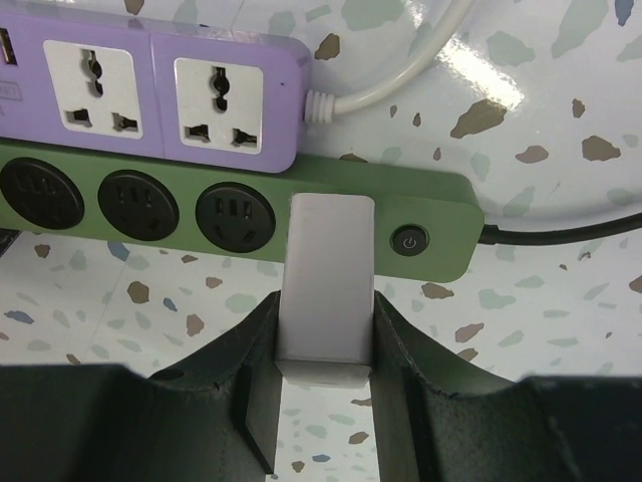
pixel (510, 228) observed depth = 8.1 inches.
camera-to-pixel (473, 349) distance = 10.0 inches.
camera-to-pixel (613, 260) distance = 8.3 inches.
